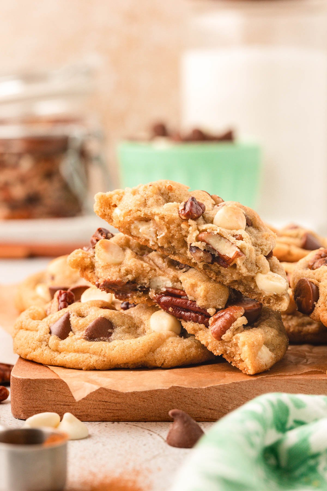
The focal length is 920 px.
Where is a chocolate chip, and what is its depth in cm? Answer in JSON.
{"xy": [182, 430], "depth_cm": 31.3}
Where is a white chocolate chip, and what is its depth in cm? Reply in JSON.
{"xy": [43, 420], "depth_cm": 32.0}
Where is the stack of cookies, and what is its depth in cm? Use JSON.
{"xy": [165, 288], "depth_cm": 36.4}
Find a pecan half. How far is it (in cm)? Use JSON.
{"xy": [182, 308], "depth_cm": 36.0}
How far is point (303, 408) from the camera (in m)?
0.31
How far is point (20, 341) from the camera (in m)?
0.37
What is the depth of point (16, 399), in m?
0.34
